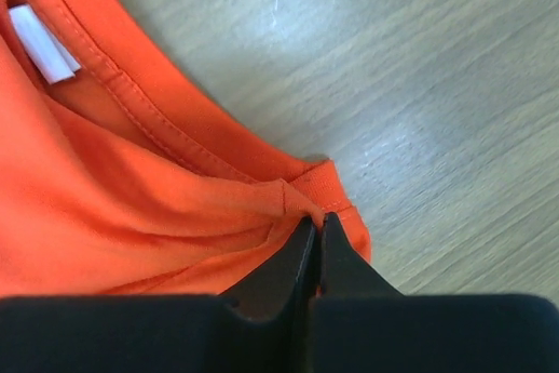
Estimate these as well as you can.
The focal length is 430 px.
Someone facing the camera is told to glance toward the orange t-shirt near 130,188. With 12 o'clock straight ahead, should they glance nearer 9 o'clock or 3 o'clock?
3 o'clock
For a narrow frame that holds only half the photo, right or left, which half should go in so the part of the orange t-shirt near 130,188 is excluded?
right
